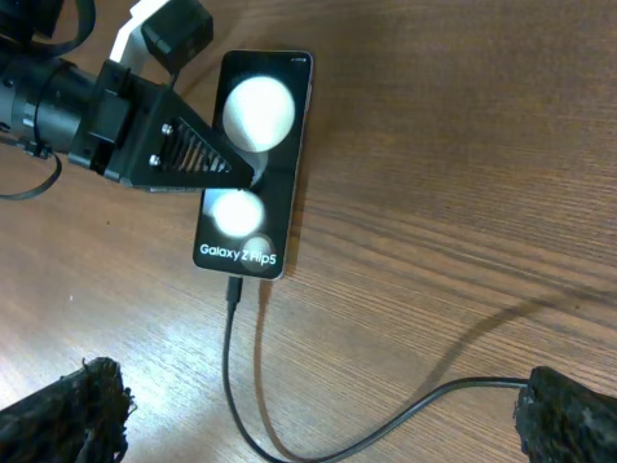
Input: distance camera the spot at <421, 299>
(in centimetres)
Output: 24.3 cm
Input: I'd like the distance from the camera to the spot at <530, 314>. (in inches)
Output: 8.2 in
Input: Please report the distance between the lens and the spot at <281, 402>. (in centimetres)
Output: 29.4 cm
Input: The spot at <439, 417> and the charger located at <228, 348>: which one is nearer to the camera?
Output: the spot at <439, 417>
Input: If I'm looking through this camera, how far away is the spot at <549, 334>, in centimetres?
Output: 20.3 cm
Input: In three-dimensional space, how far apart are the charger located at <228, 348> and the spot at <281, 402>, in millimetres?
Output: 63 mm
